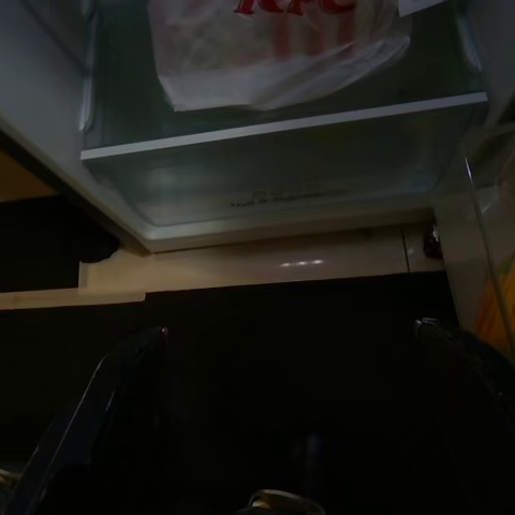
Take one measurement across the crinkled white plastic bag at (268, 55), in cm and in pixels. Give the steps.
Physical span ≈ 22.9 cm
Endpoints: (155, 55), (402, 55)
Span in the image = 402 - 155 = 247 px
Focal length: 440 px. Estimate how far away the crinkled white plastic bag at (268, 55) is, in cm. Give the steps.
Depth = focal length · physical span / span in the image = 440 · 22.9 / 247 = 40.8 cm
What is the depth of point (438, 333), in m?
0.099
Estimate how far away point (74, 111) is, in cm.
45.1
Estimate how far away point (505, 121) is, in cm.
38.7
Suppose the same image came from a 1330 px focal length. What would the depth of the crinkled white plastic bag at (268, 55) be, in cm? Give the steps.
Depth = focal length · physical span / span in the image = 1330 · 22.9 / 247 = 123.3 cm
